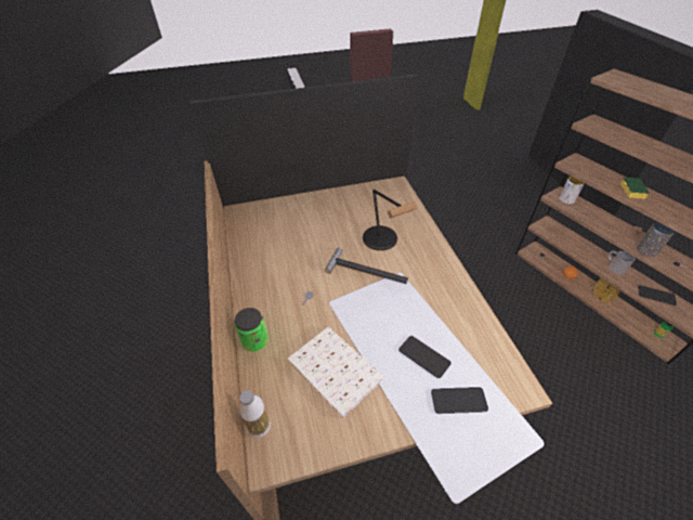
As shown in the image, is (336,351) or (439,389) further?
(336,351)

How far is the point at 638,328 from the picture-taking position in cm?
198.6

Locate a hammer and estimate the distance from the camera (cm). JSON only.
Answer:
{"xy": [361, 268], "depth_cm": 136.6}

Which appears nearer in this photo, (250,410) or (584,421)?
(250,410)

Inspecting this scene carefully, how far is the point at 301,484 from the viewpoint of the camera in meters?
1.526

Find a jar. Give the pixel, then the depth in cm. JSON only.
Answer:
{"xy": [251, 329], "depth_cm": 109.5}

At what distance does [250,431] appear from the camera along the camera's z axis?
98.0 cm

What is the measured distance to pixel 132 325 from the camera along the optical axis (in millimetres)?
2044

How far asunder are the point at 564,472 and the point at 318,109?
1679 mm

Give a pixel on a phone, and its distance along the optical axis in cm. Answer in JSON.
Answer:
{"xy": [459, 400], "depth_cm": 105.2}

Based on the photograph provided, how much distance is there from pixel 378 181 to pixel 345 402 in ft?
3.381

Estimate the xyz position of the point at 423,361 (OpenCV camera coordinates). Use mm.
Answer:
(221, 289, 1133)

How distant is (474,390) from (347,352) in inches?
14.25

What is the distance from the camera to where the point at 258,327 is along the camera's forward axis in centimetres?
110.9

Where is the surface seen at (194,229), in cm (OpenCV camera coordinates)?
(-98.0, -19.9, 255.9)

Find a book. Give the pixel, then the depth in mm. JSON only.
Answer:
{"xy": [336, 371], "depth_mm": 1104}

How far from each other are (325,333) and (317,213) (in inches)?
23.06

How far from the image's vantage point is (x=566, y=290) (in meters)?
2.179

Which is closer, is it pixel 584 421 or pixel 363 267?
pixel 363 267

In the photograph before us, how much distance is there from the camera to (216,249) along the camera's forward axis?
1.202m

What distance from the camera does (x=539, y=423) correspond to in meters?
1.682
